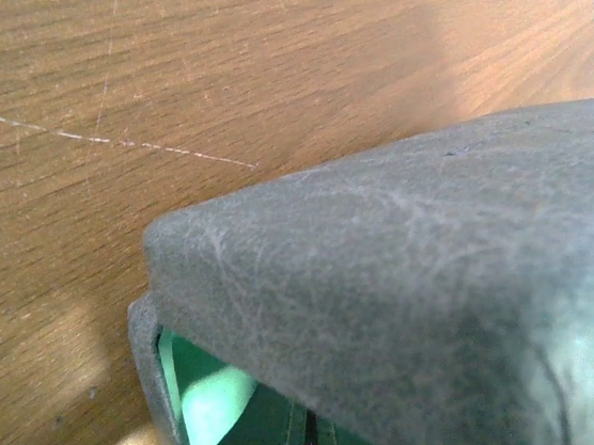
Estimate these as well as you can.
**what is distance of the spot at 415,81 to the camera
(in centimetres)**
The spot at 415,81 sits about 15.6 cm away.

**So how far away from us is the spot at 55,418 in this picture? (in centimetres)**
About 8.2 cm from the camera.

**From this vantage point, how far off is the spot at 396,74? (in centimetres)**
14.9 cm, roughly.

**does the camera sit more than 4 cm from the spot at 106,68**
yes

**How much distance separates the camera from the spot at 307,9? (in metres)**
It's about 0.121 m away.

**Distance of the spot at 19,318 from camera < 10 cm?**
yes

